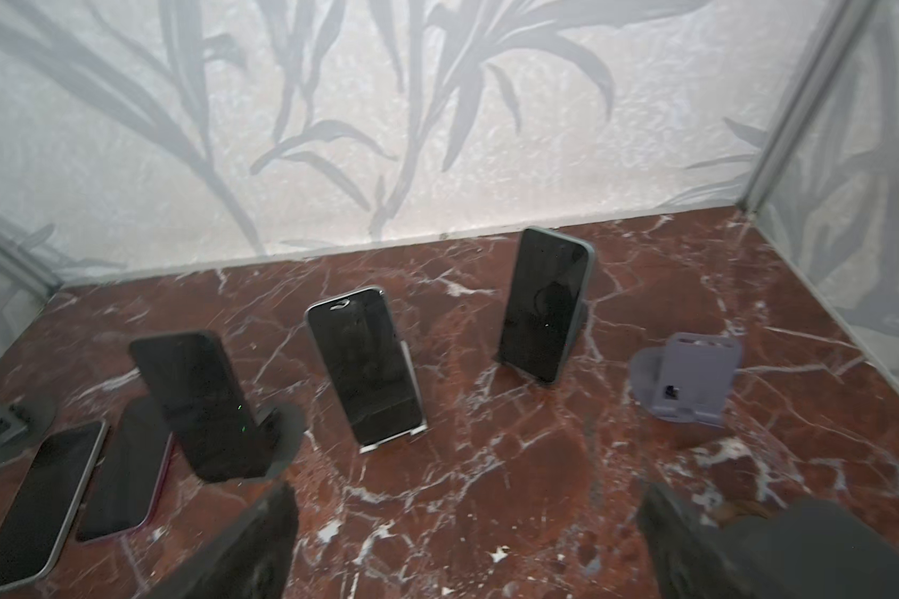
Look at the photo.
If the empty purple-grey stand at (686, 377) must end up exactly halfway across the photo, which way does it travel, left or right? Left.
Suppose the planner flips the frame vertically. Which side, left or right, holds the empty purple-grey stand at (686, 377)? Right.
